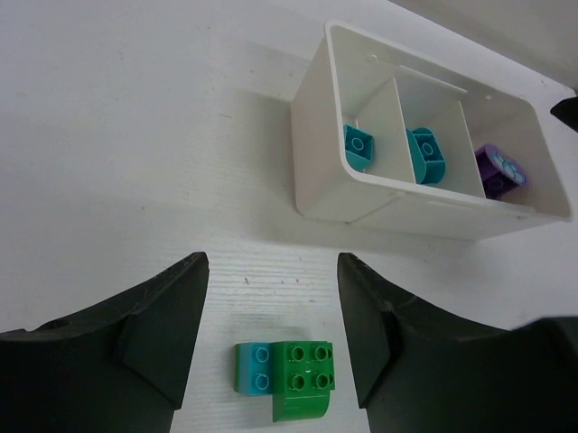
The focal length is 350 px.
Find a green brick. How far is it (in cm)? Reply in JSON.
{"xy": [303, 372], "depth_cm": 21.4}
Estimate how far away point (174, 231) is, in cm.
26.0
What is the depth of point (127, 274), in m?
0.237
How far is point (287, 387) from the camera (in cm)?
20.7
